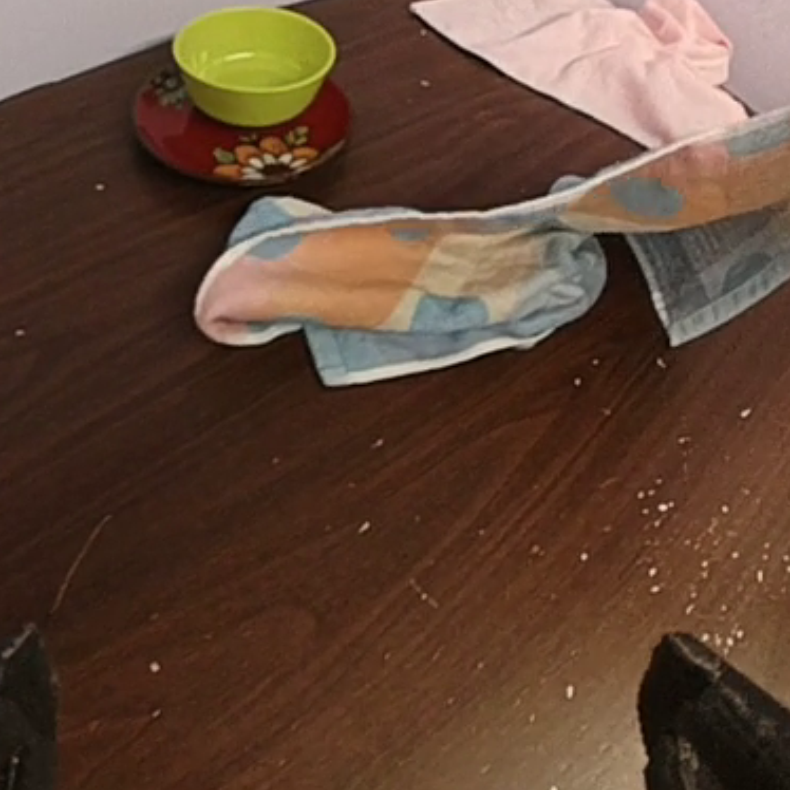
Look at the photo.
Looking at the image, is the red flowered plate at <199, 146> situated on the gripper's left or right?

Left.

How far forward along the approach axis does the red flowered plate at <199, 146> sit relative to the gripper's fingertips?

41.6 centimetres.

